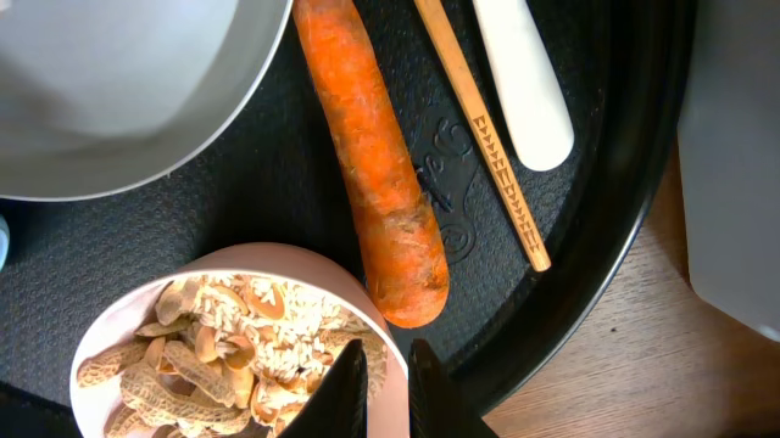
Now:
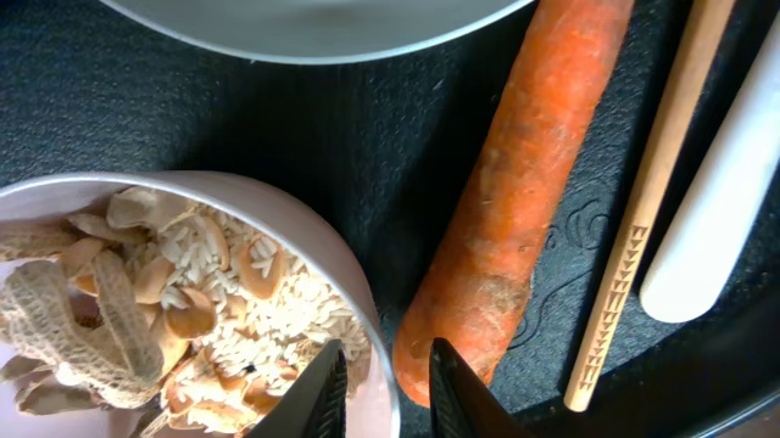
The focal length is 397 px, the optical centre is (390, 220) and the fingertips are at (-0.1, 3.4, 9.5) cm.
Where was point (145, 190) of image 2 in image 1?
[171, 291]
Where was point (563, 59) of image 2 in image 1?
[328, 57]
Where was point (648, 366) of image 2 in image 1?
[575, 206]
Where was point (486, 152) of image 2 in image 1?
[334, 139]
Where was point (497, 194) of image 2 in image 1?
[354, 161]
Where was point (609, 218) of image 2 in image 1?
[461, 123]
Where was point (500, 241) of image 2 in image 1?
[376, 189]
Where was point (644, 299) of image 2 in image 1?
[524, 162]
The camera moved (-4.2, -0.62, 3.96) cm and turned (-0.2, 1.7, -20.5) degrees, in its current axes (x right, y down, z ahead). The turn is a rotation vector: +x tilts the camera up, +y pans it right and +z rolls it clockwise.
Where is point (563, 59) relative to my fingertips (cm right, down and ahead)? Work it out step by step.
In image 1: (328, 57)
Lens distortion: small
Without the rotation = (328, 57) rotated by (0.2, -1.7, 20.5) degrees = (378, 41)
Parallax in x = 378 - 563 = -185 px
Pixels from centre = 378 - 390 = -12 px
Depth = (focal length * move right - pixels from centre * move ahead) / parallax = (397 * (-4.2) - (-12) * 3.96) / (-185) = (-1667.4 - (-47.52)) / (-185) = -1619.88 / (-185) = 8.8 cm
Right of the camera = (x - centre x) * depth / focal length = (563 - 390) * 8.8 / 397 = 3.8 cm
Down from the camera = (y - centre y) * depth / focal length = (59 - 220) * 8.8 / 397 = -3.6 cm
Offset = (right, down, depth) - fingertips = (3.8, -3.6, 8.8) - (-0.1, 3.4, 9.5) = (3.9, -7.0, -0.7) cm
Is that point where the fingertips would close? no
